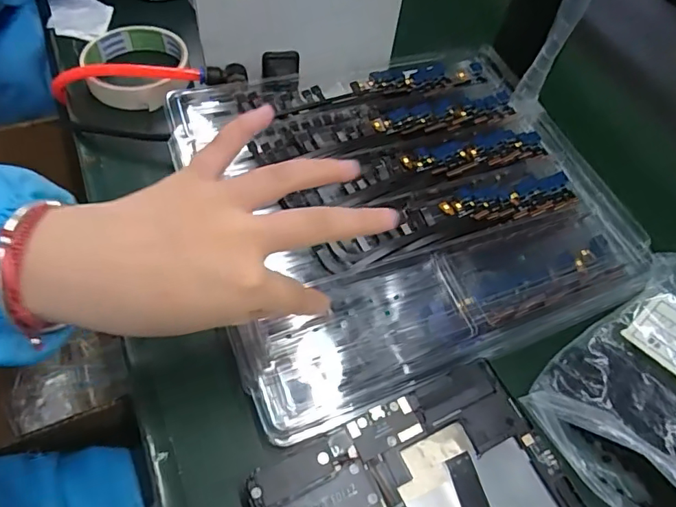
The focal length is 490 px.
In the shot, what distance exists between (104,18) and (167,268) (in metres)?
0.37

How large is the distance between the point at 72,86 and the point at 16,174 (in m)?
0.21

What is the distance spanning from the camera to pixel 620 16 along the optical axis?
2.022 ft

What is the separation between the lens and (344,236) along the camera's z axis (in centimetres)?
24.2

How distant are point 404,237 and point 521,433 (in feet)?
0.42

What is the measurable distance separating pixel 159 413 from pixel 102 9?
1.282ft

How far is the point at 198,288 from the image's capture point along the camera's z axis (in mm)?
213

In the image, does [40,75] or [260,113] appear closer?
[260,113]

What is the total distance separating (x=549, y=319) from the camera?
306 millimetres

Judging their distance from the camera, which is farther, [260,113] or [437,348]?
[437,348]

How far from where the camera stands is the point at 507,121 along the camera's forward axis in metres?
0.37

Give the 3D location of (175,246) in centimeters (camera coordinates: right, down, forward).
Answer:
(-6.8, -0.3, 20.8)

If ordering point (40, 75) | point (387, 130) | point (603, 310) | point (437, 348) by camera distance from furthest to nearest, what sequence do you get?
point (40, 75), point (387, 130), point (603, 310), point (437, 348)

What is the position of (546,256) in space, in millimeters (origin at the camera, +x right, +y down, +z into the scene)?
(135, 2, 320)

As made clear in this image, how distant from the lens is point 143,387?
1.042 feet

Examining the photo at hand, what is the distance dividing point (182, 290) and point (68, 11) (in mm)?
410

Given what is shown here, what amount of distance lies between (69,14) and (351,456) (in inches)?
18.72

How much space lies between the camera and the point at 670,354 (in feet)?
0.96

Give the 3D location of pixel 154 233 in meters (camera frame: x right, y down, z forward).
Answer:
(-0.077, -0.008, 0.207)

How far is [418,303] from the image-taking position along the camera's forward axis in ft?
0.97

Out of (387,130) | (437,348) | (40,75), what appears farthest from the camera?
(40,75)

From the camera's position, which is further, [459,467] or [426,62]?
[426,62]

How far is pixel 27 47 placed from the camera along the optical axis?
0.63 m
